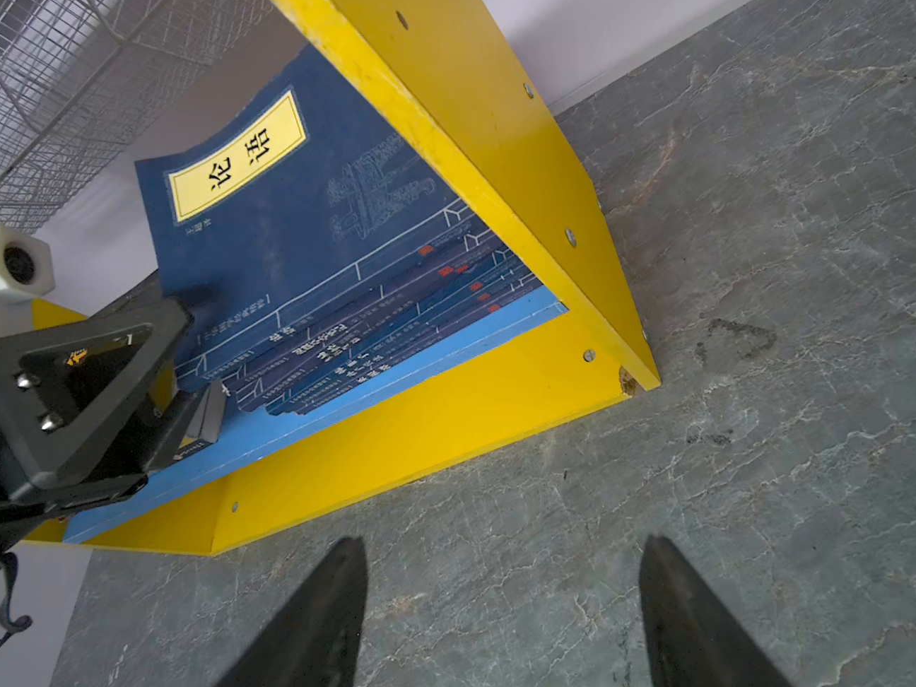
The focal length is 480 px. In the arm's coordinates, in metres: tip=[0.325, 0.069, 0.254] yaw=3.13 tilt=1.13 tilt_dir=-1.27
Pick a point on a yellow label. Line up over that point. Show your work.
Yellow label: pixel (204, 182)
Spot straight below the gripper: (728, 597)
Error right in the picture ≈ -0.188 m
Error up in the picture ≈ 0.187 m
Picture right, in the arm's axes = (cos(yaw), sin(yaw)) = (cos(3.13), sin(3.13)) = (-1.000, 0.012)
Picture up, in the arm's axes = (-sin(yaw), cos(yaw)) = (-0.012, -1.000)
Move = error right * picture right + error up * picture up = -0.188 * (-1.000, 0.012) + 0.187 * (-0.012, -1.000) = (0.186, -0.189) m
New position = tip + move = (0.325, 0.069) + (0.186, -0.189) = (0.511, -0.120) m
Distance to move = sqrt(0.186^2 + (-0.189)^2) = 0.265 m
Lined up to begin with (within 0.02 m)? 0.265 >= 0.02, so no
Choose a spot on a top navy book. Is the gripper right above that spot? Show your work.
Top navy book: pixel (303, 206)
Spot straight below the gripper: (728, 597)
Error right in the picture ≈ -0.124 m
Error up in the picture ≈ 0.158 m
Picture right, in the arm's axes = (cos(yaw), sin(yaw)) = (cos(3.13), sin(3.13)) = (-1.000, 0.012)
Picture up, in the arm's axes = (-sin(yaw), cos(yaw)) = (-0.012, -1.000)
Move = error right * picture right + error up * picture up = -0.124 * (-1.000, 0.012) + 0.158 * (-0.012, -1.000) = (0.122, -0.159) m
New position = tip + move = (0.325, 0.069) + (0.122, -0.159) = (0.447, -0.090) m
Distance to move = sqrt(0.122^2 + (-0.159)^2) = 0.200 m
Lined up (within 0.02 m)? 0.200 >= 0.02, so no
